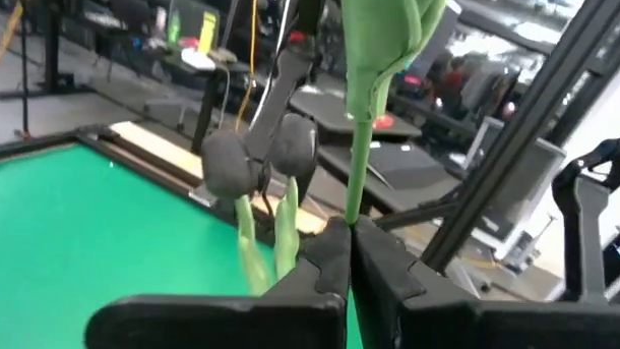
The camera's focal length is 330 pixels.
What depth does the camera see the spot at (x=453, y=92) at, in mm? Around 2923 mm.
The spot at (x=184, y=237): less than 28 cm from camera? No.
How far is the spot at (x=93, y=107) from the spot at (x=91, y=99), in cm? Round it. Around 17 cm.
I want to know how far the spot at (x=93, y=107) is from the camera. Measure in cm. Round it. Roughly 265 cm from the viewpoint.
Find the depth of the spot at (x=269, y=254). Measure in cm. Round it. It's roughly 60 cm from the lens.
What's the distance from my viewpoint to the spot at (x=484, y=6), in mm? About 2672 mm from the camera.
